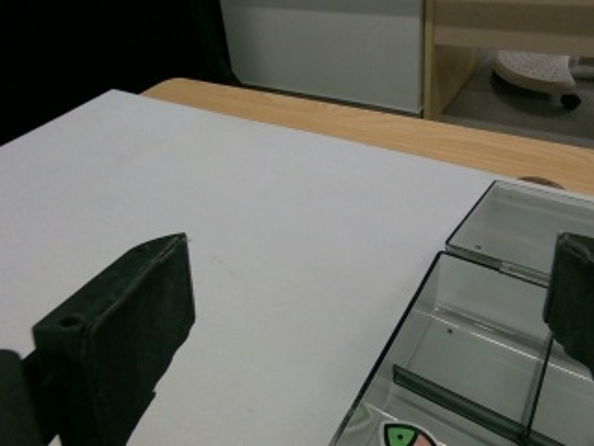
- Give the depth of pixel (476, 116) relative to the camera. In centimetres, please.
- around 153.2 cm
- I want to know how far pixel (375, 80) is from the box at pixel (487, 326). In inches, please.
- around 55.4 in
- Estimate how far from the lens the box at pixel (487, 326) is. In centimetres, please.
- around 21.3 cm
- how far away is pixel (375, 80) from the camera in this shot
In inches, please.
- around 58.2 in
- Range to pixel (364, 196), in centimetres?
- around 31.9 cm
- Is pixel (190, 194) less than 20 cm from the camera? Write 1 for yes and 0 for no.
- 0
